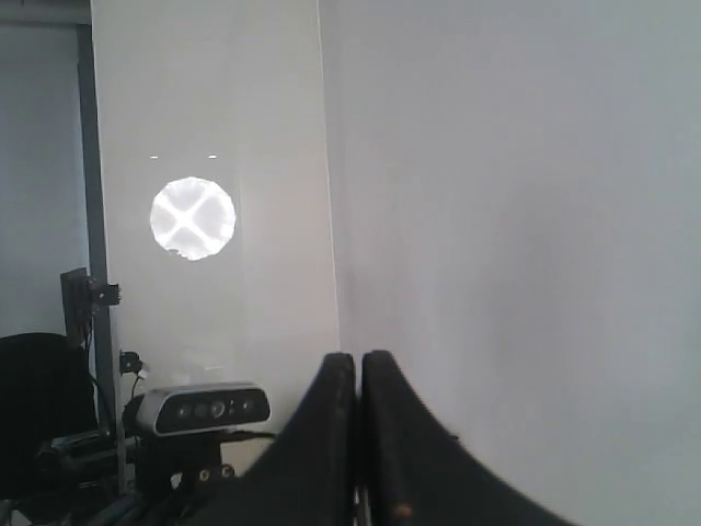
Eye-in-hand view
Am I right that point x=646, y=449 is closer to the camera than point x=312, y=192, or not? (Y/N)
Y
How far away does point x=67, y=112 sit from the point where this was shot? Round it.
373 cm
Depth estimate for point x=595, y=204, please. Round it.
84 cm
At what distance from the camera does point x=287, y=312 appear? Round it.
215 cm
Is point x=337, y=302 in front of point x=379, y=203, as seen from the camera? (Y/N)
N
